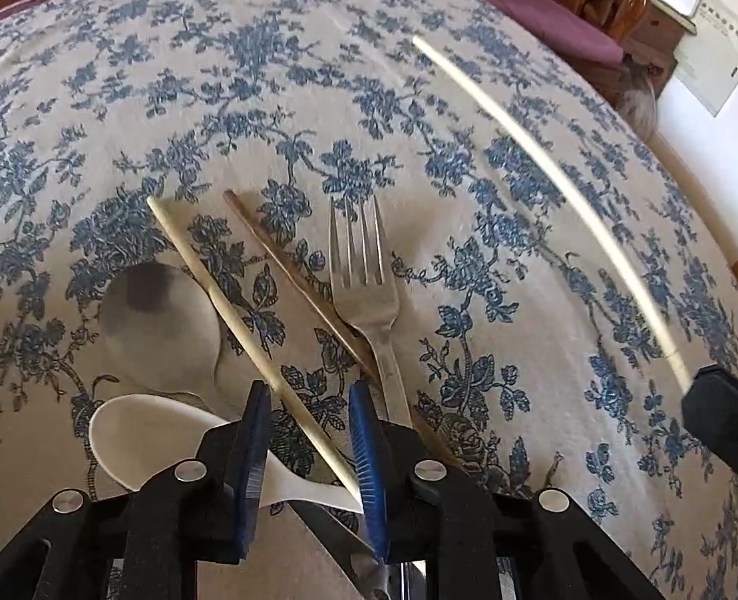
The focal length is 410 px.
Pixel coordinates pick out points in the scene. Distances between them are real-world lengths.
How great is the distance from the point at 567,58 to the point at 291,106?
84.8 cm

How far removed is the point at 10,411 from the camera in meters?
0.11

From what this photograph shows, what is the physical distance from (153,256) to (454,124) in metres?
0.20

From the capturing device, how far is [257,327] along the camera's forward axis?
5.98 inches

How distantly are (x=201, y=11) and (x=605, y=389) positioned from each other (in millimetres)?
413

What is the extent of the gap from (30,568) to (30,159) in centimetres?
23.0

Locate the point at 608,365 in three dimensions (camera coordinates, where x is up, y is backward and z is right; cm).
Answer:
(-3.2, -17.6, 12.0)

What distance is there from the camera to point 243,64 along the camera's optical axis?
0.24 meters

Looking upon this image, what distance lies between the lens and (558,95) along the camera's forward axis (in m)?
0.31

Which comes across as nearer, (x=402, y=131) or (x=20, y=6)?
(x=402, y=131)

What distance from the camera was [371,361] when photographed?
155mm

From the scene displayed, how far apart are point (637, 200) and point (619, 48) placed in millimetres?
899

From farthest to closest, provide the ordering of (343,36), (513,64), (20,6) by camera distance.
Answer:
(20,6), (513,64), (343,36)

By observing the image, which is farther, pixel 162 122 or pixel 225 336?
pixel 162 122

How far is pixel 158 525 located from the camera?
0.195 ft

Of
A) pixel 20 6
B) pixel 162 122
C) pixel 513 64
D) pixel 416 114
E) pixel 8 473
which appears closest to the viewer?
pixel 8 473

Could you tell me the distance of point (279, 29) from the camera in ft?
0.90

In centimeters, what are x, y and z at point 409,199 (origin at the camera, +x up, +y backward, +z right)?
(5.0, -20.0, 2.1)

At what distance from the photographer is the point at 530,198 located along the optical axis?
8.72 inches

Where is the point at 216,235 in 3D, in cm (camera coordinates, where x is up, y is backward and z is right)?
(2.8, -16.8, -6.6)

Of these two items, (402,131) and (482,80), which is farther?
(482,80)

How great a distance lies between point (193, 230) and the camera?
16.8cm

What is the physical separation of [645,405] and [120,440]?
22.7cm
